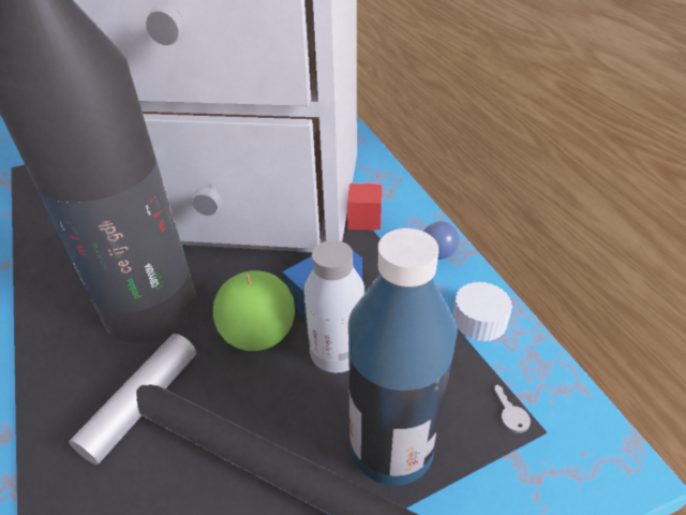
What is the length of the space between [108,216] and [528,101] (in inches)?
30.78

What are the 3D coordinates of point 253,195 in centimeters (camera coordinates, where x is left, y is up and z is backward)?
(8.6, 5.9, -50.3)

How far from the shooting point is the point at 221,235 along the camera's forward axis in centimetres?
54.1

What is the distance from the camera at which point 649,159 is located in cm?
72.3

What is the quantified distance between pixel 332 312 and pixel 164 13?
0.246 m

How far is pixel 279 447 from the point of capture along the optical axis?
14.47 inches

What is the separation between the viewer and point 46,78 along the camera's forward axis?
315 millimetres

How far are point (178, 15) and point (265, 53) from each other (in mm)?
68

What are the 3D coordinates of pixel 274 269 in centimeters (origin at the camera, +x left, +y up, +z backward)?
(7.0, -1.3, -53.9)

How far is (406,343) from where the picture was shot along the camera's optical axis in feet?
0.902

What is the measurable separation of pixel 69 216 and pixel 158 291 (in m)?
0.097

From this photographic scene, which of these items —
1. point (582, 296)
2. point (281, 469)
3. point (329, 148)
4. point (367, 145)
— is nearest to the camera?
point (281, 469)

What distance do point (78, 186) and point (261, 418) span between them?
0.218 m

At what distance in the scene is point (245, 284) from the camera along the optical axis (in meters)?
0.432

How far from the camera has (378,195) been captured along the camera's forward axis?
1.871 feet

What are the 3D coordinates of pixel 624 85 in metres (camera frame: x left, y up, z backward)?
(-0.394, 0.241, -0.730)

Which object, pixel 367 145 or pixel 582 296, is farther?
pixel 582 296

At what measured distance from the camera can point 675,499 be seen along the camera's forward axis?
1.184 ft

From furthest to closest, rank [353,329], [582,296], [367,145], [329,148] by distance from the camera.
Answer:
[582,296] > [367,145] > [329,148] > [353,329]

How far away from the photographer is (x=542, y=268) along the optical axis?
1.012 meters

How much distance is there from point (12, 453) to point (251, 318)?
0.205 metres

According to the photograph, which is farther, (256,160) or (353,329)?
(256,160)

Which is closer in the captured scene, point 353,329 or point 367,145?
point 353,329
